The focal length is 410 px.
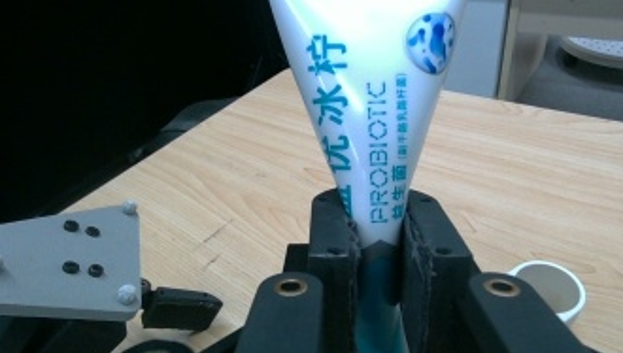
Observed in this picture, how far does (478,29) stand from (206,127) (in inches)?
43.93

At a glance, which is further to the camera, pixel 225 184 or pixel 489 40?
pixel 489 40

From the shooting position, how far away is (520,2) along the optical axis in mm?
1181

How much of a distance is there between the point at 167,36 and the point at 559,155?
4.531ft

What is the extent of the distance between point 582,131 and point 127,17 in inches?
52.11

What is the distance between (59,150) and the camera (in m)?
1.273

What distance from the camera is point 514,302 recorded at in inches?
2.49

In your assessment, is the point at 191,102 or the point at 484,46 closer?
the point at 484,46

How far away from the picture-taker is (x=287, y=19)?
0.249 feet

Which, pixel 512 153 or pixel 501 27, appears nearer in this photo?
pixel 512 153

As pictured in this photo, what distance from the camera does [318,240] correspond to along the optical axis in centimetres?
7.9

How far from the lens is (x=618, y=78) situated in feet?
4.943

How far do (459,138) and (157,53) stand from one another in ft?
4.265

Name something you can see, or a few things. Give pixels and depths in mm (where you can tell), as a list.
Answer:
- cup (550, 289)
- white toothpaste tube (369, 112): 78 mm

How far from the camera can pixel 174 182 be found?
383 millimetres

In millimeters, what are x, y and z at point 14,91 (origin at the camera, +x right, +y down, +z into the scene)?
(-775, -221, 1125)

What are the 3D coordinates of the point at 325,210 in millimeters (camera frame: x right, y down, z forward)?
(3, 8, 90)

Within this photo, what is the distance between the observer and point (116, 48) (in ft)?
4.292
